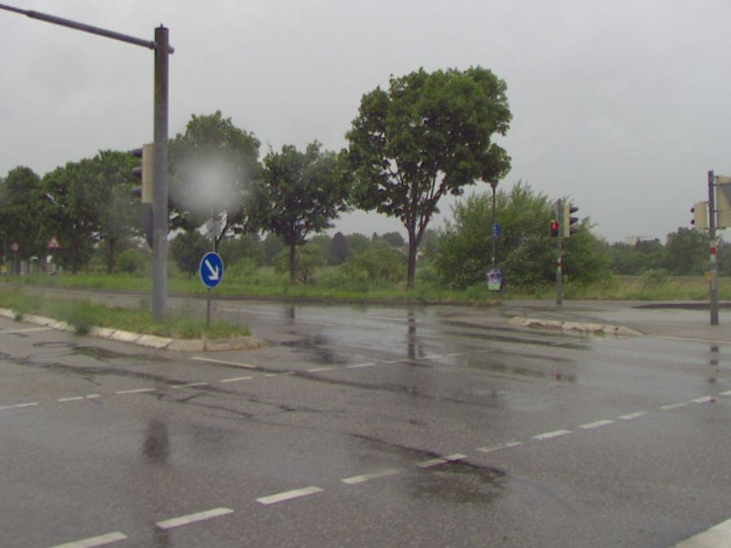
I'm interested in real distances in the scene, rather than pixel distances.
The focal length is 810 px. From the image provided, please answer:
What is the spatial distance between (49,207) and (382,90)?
40.7 metres

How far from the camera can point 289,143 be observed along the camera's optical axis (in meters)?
41.4

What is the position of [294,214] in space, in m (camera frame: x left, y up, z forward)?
(3.58, 2.86, 40.21)

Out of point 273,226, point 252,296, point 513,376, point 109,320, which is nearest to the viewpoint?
point 513,376

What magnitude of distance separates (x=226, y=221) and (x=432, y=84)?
1728cm

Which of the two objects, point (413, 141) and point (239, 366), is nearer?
point (239, 366)

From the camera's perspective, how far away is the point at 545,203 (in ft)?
136

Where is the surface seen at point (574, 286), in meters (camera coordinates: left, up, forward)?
(-8.07, -0.46, 33.63)

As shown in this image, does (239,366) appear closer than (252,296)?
Yes

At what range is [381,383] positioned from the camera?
31.3ft

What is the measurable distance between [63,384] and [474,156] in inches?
1011

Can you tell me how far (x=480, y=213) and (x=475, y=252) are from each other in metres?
2.83

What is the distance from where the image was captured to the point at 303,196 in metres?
40.3

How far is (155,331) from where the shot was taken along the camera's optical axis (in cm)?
1378

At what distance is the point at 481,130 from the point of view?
33031 mm

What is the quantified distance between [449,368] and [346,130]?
83.9 feet

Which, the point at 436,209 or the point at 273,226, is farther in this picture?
the point at 273,226

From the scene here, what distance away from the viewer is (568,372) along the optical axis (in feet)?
35.0

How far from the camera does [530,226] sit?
134ft

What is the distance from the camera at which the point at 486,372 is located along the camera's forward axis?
34.7 ft

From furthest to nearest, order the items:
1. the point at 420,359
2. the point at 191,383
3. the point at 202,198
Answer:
the point at 202,198 > the point at 420,359 > the point at 191,383

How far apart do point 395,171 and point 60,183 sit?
3994cm

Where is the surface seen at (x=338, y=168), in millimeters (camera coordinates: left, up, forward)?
(1388, 5051, 40618)
